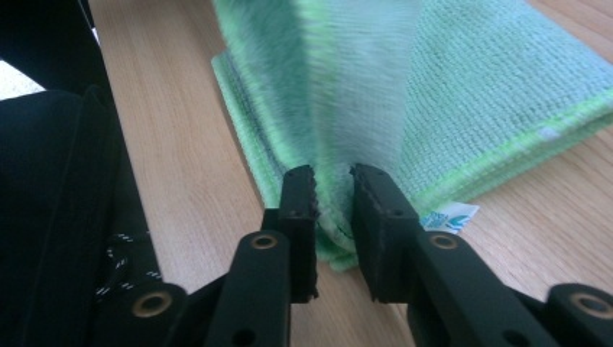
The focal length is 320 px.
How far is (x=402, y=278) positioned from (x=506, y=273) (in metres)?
0.054

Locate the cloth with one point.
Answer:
(376, 80)

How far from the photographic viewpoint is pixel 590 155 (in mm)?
113

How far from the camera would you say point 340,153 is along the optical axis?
0.316ft

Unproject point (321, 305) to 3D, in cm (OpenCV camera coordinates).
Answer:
(0.6, 4.7, 11.1)

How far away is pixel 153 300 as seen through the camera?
55 mm

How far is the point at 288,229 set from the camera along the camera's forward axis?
0.072 meters

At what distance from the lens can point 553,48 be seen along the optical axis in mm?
102

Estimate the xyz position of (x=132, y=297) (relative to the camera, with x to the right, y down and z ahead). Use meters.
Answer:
(-0.031, 0.022, 0.055)

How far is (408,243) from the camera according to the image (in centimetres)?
7.1

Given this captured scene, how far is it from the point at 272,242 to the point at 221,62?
0.128 metres

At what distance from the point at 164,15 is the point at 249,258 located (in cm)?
21.2

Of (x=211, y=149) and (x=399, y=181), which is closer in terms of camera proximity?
(x=399, y=181)

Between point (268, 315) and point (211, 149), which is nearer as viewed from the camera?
point (268, 315)

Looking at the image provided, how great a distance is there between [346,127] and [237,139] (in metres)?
0.074

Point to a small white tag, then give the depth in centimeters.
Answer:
[447,216], 9.1 centimeters

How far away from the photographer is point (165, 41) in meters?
0.199

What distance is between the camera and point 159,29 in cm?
20.6
